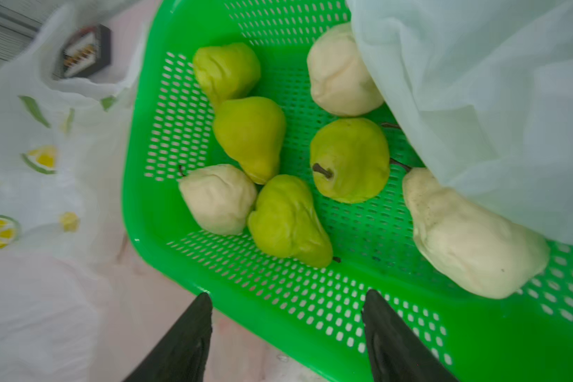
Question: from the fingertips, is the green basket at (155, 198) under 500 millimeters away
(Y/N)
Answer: Y

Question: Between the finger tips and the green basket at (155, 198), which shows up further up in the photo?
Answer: the green basket at (155, 198)

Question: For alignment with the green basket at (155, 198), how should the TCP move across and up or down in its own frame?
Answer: left: 143 millimeters and down: 53 millimeters

